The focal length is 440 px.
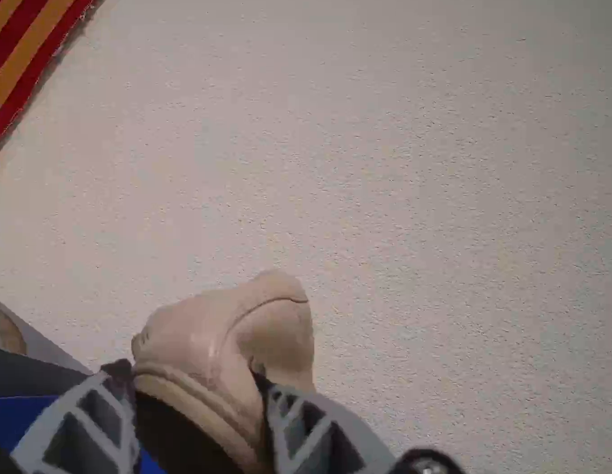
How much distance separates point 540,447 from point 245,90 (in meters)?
0.50

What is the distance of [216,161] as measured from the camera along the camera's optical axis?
514 mm

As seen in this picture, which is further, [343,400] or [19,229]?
[19,229]

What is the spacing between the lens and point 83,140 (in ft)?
1.74

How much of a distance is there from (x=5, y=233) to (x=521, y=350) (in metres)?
0.61

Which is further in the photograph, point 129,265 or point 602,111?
point 602,111

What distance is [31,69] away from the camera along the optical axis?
556 millimetres

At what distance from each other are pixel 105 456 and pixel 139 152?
49.8 centimetres

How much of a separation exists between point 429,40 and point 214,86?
26.5cm

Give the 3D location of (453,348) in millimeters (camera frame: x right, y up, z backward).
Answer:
(148, -109, -451)

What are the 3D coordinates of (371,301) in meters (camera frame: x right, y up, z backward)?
(0.069, -0.065, -0.465)

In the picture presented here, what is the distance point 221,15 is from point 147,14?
10.9 centimetres

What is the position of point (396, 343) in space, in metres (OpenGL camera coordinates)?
(0.092, -0.106, -0.453)

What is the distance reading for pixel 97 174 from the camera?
0.52m

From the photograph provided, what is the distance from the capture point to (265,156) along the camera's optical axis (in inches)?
20.22

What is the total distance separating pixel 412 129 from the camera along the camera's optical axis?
51.7 centimetres

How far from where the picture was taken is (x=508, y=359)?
1.467ft

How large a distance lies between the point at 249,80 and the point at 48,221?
311 millimetres

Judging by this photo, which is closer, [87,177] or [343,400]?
[343,400]

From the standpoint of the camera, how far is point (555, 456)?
16.54 inches

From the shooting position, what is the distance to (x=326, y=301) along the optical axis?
46.6cm

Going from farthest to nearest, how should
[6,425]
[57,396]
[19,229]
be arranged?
[19,229], [57,396], [6,425]

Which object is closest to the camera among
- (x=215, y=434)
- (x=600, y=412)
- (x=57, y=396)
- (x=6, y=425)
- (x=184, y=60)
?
(x=215, y=434)
